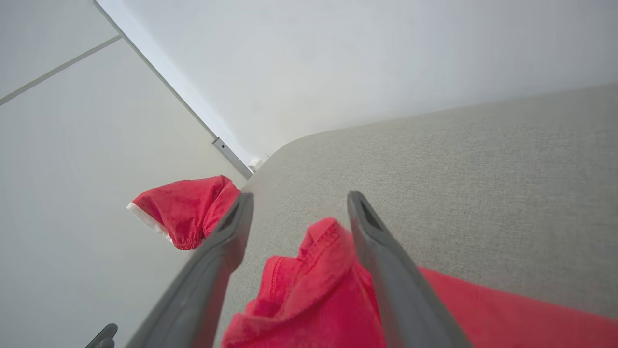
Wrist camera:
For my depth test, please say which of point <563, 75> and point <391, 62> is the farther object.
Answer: Point <391, 62>.
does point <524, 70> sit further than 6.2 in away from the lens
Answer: Yes.
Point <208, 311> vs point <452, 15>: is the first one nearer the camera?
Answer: Yes.
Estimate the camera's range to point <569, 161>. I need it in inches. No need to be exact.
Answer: 7 in.
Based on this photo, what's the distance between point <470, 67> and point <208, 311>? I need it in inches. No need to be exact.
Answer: 20 in.
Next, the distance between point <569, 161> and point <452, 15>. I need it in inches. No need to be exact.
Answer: 12 in.
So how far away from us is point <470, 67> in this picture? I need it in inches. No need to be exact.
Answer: 16 in.
